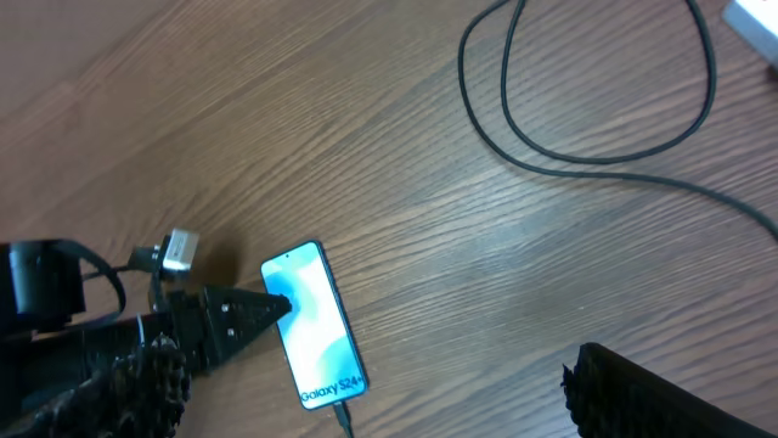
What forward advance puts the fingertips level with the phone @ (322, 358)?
0.228 m.
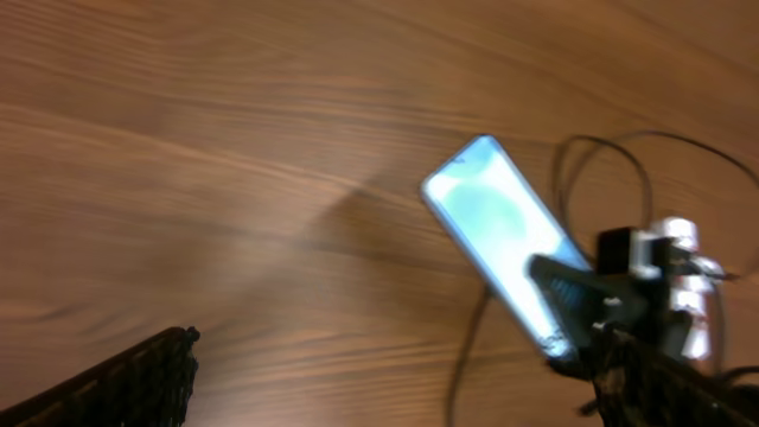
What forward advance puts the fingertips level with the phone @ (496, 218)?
0.177 m.
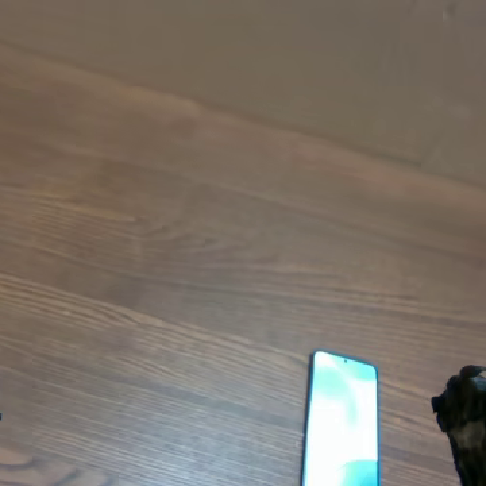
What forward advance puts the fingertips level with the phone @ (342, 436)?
0.242 m.
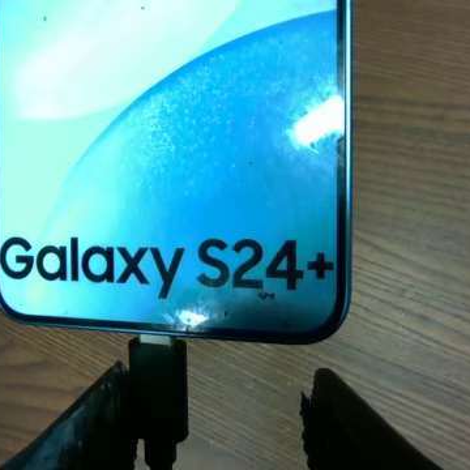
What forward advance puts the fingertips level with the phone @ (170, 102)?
0.006 m.
